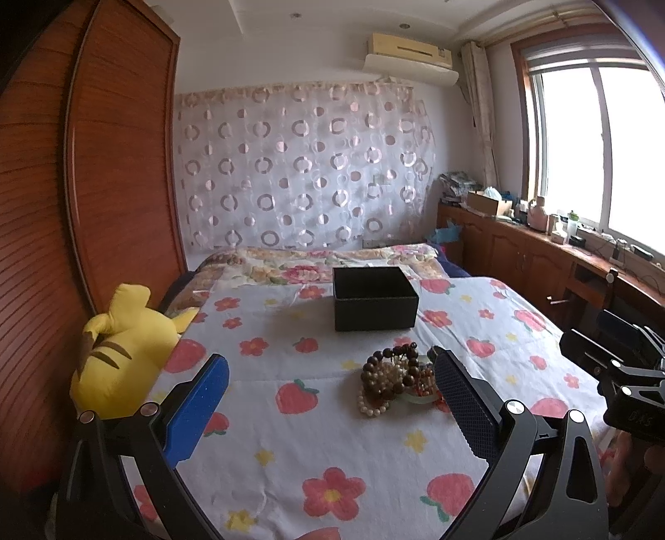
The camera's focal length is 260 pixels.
Please tell me the depth of point x=360, y=430 as seen from the camera. Report lengths in cm. No need to be exact.
Answer: I'd say 23 centimetres.
Looking at this photo, what's the depth of point x=399, y=260 (cm)? No need to be exact.
Answer: Roughly 140 centimetres from the viewpoint.
Estimate the distance that separates point x=239, y=278 and point x=232, y=126. Report lengths in cm. No need to be exact.
Answer: They're about 144 centimetres apart.
Along the viewing direction, how far away is point x=232, y=126 (cm)? No need to be exact.
Answer: Point x=232, y=126 sits about 171 centimetres away.
Depth of point x=289, y=237 from the viewer (cm)? No need to be exact.
Answer: Roughly 219 centimetres.
